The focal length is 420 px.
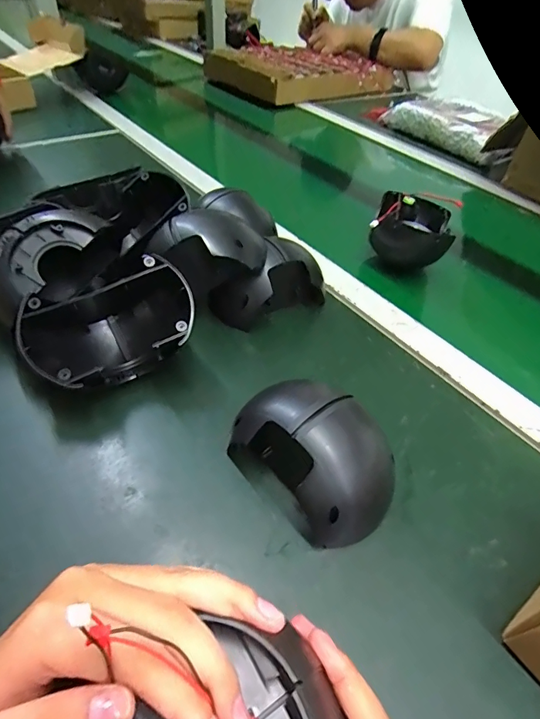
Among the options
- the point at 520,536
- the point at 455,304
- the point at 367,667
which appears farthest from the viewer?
the point at 455,304

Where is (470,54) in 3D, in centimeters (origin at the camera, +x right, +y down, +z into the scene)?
(61.1, -93.1, 128.3)

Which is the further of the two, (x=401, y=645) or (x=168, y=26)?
(x=168, y=26)

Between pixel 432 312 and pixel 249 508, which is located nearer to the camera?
pixel 249 508

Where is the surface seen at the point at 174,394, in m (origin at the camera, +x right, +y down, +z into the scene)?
(-0.086, 0.031, 0.377)

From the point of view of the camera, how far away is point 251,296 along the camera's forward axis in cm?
42.9

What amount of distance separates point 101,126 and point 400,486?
845mm

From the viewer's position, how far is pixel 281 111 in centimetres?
102.7

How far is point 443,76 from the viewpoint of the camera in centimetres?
133.4

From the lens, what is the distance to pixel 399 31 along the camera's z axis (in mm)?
1142

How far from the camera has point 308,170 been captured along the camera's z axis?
136.1cm

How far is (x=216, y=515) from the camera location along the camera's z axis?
0.998ft

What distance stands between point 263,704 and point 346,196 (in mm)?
1463

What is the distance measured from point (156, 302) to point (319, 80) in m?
0.921

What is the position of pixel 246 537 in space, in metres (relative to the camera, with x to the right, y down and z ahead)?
(-0.016, 0.124, 0.292)

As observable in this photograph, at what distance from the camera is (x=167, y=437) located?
347 millimetres

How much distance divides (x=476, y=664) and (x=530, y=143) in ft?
2.547

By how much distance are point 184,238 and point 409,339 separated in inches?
9.90

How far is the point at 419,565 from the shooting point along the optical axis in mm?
288

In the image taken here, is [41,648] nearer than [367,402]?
Yes

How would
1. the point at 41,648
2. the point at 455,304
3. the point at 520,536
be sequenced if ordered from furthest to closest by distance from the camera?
the point at 455,304
the point at 520,536
the point at 41,648

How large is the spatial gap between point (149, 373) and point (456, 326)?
0.790 meters

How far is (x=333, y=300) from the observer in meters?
0.487
